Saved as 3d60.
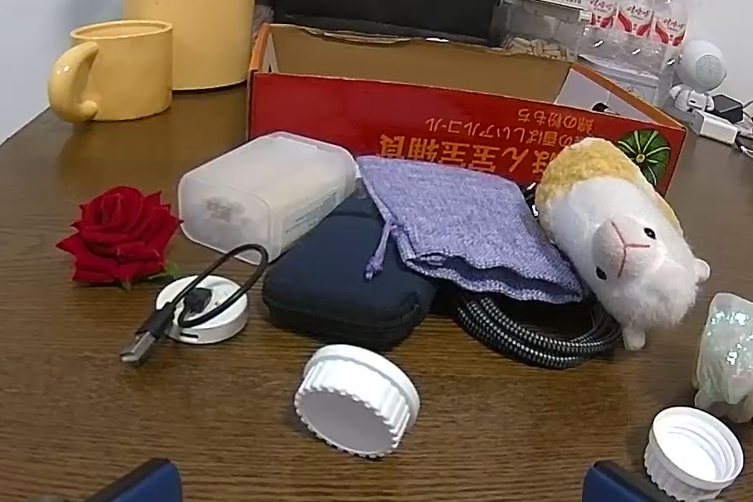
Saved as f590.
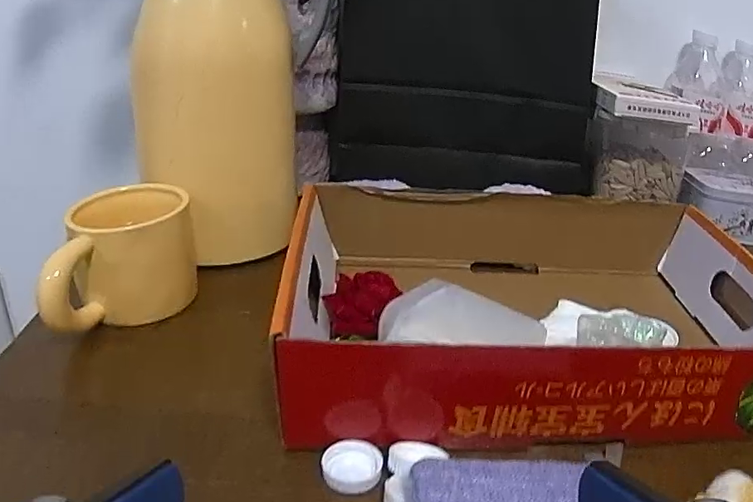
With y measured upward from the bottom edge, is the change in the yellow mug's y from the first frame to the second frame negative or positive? negative
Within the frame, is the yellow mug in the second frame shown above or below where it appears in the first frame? below
